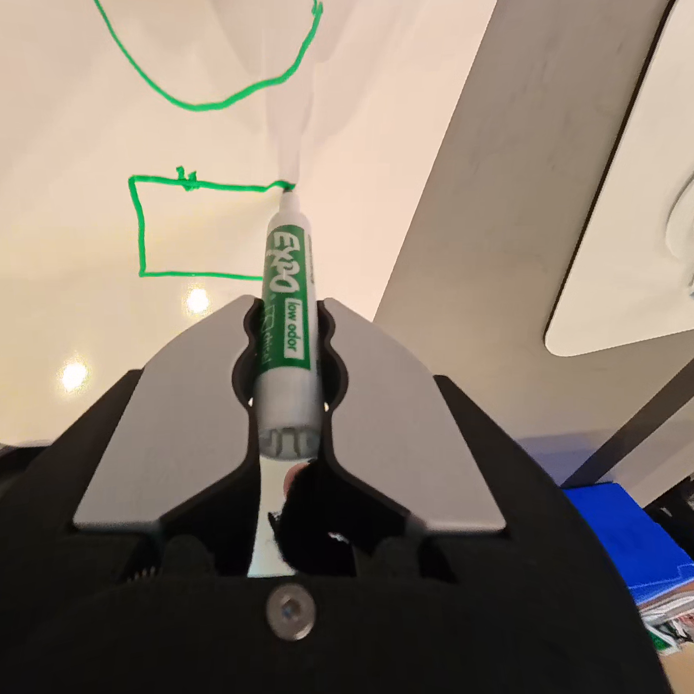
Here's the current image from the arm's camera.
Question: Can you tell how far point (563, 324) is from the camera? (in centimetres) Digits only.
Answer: 28.7

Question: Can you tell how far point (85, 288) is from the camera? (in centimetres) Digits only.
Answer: 17.7

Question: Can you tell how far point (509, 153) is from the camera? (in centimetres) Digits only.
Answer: 19.0

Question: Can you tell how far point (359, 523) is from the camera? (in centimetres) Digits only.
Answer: 7.3

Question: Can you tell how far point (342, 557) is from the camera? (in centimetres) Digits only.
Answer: 13.5

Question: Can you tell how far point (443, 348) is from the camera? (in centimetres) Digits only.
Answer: 27.9

